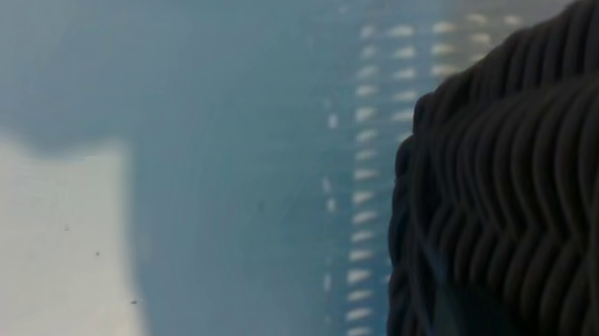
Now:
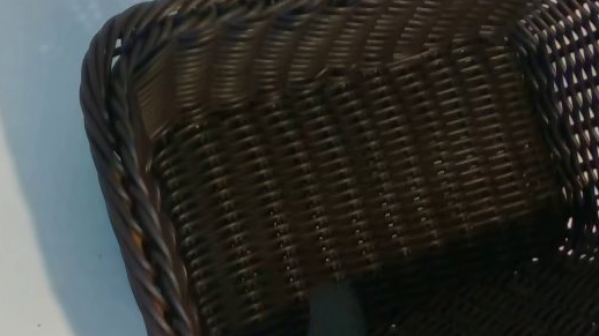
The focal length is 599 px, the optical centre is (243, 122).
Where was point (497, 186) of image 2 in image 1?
out of view
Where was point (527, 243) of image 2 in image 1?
out of view
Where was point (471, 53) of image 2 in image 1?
out of view
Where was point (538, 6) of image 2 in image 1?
out of view
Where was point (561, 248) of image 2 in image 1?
out of view
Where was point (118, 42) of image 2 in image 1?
moved
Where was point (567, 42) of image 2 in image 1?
out of view
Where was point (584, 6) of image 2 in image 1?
out of view
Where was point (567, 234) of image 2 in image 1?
out of view
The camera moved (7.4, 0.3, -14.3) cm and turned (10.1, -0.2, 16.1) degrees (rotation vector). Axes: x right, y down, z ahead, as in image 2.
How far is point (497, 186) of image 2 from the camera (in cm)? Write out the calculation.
Match in image 1: out of view, so can't triangulate
Estimated depth ≈ 20.1 cm
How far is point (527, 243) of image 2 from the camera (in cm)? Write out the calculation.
Match in image 1: out of view, so can't triangulate
Estimated depth ≈ 20.3 cm
